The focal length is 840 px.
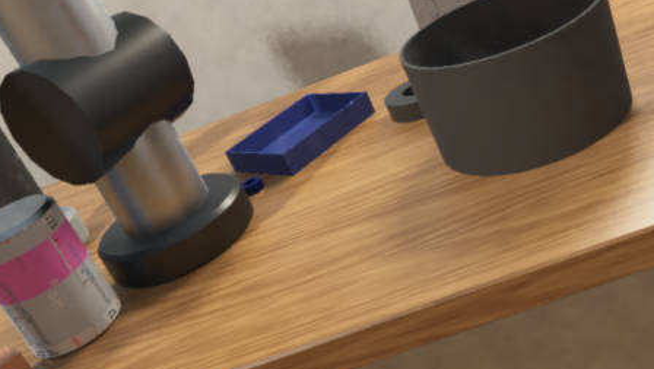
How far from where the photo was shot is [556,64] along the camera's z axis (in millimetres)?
584

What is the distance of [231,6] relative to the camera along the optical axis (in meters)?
1.130

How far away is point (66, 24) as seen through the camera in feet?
2.157

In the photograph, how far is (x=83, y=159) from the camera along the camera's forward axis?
675 millimetres

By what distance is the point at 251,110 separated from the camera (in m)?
1.056

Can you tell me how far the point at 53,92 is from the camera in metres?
0.646

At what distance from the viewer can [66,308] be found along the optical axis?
656 mm
